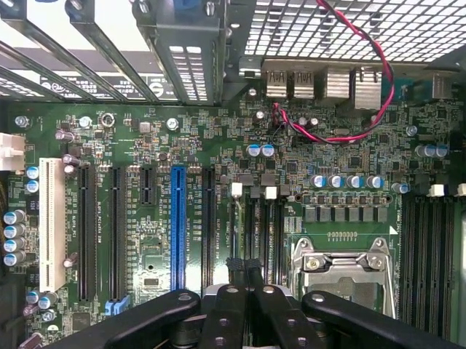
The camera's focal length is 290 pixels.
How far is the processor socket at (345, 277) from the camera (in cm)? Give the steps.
True size ~ 7.3 cm
Edge pixels: (293, 279), (393, 277)
Size in the image = sqrt((393 - 293)**2 + (279 - 277)**2) = 100 px
Depth = focal length * true size / size in the image = 290 * 7.3 / 100 = 21.2 cm
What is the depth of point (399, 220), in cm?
20.9
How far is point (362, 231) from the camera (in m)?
0.208
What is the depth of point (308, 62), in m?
0.168
